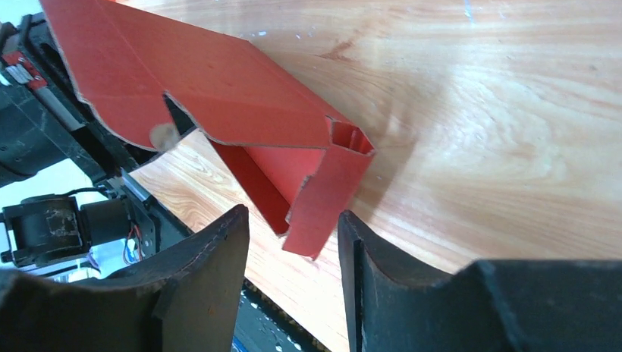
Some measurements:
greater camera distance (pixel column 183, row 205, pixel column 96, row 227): pixel column 96, row 227
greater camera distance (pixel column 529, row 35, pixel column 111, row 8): pixel column 111, row 8
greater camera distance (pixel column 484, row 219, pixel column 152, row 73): pixel column 484, row 219
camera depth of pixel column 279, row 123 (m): 0.135
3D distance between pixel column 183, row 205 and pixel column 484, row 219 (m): 0.321
